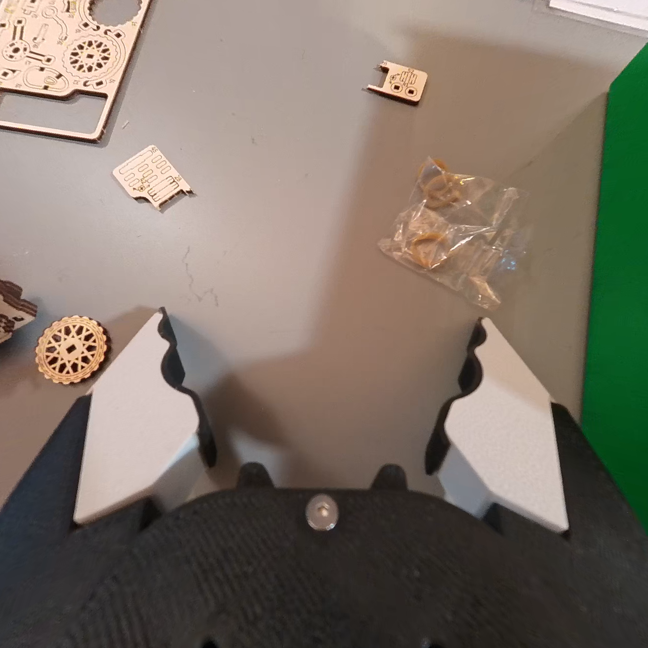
The spot at (271, 593) and the spot at (335, 404): which one is nearer to the camera? Answer: the spot at (271, 593)
How far away does the spot at (396, 291) sit from the point where this was shot (cm)? Roughly is fine. Don't use digits. Answer: fourteen centimetres
Depth comparison between the spot at (353, 37) and the spot at (172, 333): which is farther? Answer: the spot at (353, 37)
the depth at the spot at (485, 395) (cm)? Roughly is fine. Don't use digits. Answer: eight centimetres
The spot at (396, 291) from the spot at (30, 28), distance (cm)? Roughly is fine. Don't use digits. Answer: twenty-eight centimetres
Distance between the spot at (271, 593) and the spot at (485, 395) please
Answer in cm. Roughly is fine. Don't use digits. Answer: seven centimetres
